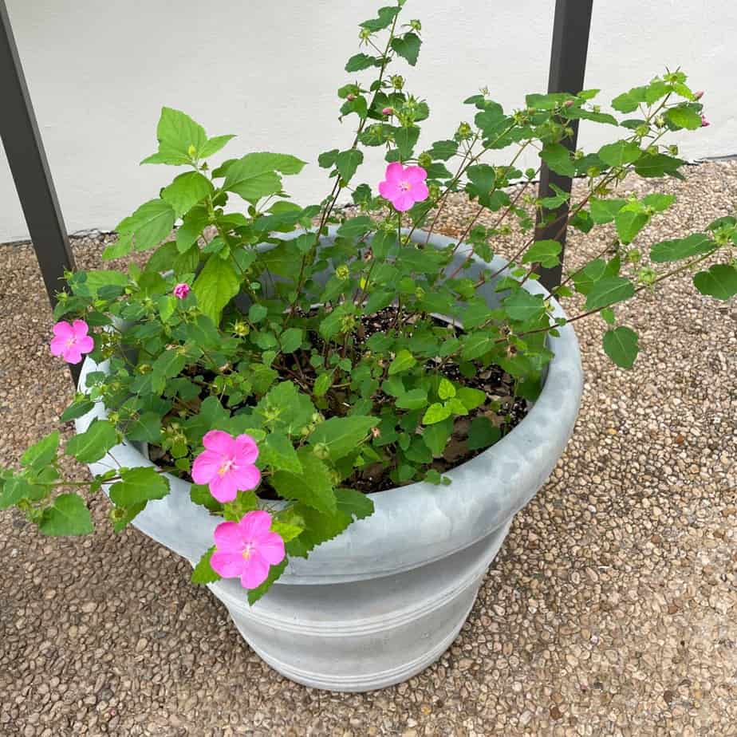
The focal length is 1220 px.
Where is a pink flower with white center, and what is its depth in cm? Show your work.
Pixel: (246, 549)
Endpoints: (223, 577), (270, 515)
Size in pixels = sqrt((270 - 223)**2 + (577 - 515)**2) = 78 px
Physical size ~ 7.2 cm
Distance = focal length * physical size / size in pixels = 1220 * 7.2 / 78 = 112.6 cm
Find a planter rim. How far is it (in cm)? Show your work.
Pixel: (406, 506)
Endpoints: (155, 538), (565, 443)
Size in pixels = sqrt((565 - 155)**2 + (538 - 443)**2) = 421 px
Physical size ~ 47.1 cm
Distance = focal length * physical size / size in pixels = 1220 * 47.1 / 421 = 136.5 cm
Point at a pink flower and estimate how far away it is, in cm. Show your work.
Pixel: (226, 464)
Endpoints: (226, 432), (228, 501)
Size in pixels = sqrt((228 - 226)**2 + (501 - 432)**2) = 69 px
Physical size ~ 6.4 cm
Distance = focal length * physical size / size in pixels = 1220 * 6.4 / 69 = 113.2 cm
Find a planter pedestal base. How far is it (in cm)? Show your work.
Pixel: (363, 620)
Endpoints: (250, 644), (475, 597)
Size in pixels = sqrt((475 - 250)**2 + (644 - 597)**2) = 230 px
Physical size ~ 29.9 cm
Distance = focal length * physical size / size in pixels = 1220 * 29.9 / 230 = 158.6 cm
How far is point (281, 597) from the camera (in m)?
1.485
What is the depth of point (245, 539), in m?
1.137
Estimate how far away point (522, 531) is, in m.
2.044
